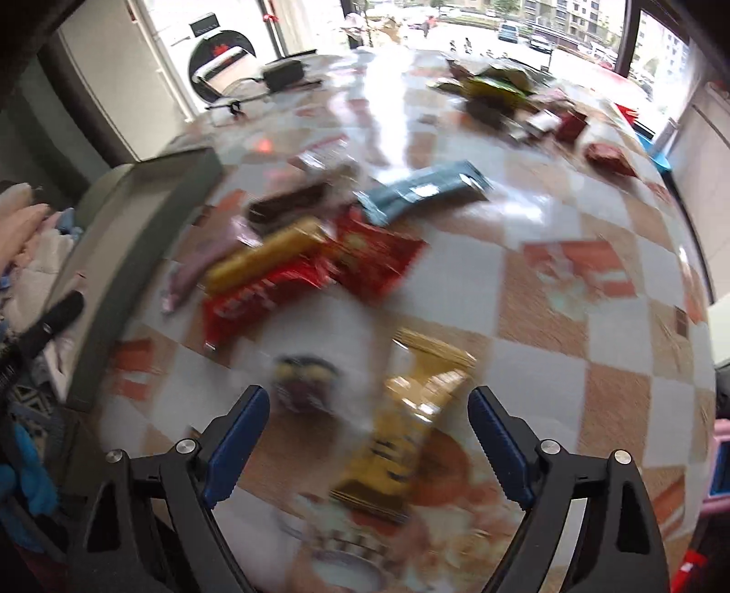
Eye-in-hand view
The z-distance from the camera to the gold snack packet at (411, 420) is 12 centimeters.
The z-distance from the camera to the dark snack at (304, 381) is 13 centimeters.
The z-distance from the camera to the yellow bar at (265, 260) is 15 centimeters.
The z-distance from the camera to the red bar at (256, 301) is 15 centimeters.
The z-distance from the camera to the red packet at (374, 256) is 15 centimeters.
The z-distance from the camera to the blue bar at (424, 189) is 17 centimeters.
